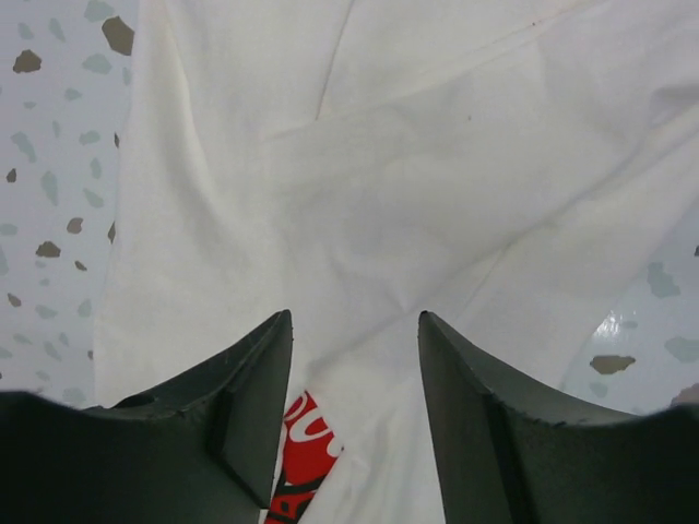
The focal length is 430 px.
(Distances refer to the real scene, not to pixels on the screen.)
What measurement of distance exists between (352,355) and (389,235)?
7.2 centimetres

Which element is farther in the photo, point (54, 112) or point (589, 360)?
point (54, 112)

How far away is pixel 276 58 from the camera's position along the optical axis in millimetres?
201

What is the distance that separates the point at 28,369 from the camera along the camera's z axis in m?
0.30

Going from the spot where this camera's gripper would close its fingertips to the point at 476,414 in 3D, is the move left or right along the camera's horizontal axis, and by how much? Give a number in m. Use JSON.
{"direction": "right", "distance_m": 0.022}

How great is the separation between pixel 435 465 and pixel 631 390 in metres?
0.11

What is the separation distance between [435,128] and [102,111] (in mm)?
177

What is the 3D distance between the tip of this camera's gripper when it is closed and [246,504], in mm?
73

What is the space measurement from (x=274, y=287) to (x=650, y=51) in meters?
0.20

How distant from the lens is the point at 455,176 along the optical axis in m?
0.20

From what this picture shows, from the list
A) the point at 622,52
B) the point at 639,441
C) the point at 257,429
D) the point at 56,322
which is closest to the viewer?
the point at 639,441

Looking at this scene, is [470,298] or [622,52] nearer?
[622,52]

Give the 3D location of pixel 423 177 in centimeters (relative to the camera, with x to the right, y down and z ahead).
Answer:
(3.0, -4.3, 20.1)

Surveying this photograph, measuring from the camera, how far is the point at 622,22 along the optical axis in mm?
166

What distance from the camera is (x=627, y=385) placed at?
0.694 feet

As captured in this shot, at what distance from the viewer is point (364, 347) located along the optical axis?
236 mm

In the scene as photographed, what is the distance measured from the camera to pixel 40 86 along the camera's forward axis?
0.762 ft

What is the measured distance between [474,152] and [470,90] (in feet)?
0.09

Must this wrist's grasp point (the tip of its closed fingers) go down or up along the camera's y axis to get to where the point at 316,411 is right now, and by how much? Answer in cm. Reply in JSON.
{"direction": "down", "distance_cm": 6.7}

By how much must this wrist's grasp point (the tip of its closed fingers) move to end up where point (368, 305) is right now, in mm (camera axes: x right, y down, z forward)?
(7, 1, 78)

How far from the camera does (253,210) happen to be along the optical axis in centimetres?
22.6

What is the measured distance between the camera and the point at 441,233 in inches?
8.11

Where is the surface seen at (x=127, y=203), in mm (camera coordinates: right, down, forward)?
(-131, -37, 242)

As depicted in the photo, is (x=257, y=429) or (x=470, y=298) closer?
(x=257, y=429)

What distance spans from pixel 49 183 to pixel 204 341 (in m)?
0.13

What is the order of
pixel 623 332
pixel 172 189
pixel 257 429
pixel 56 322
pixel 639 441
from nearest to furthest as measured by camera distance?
pixel 639 441 < pixel 257 429 < pixel 623 332 < pixel 172 189 < pixel 56 322

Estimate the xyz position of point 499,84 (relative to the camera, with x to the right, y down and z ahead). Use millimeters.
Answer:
(61, -79, 184)
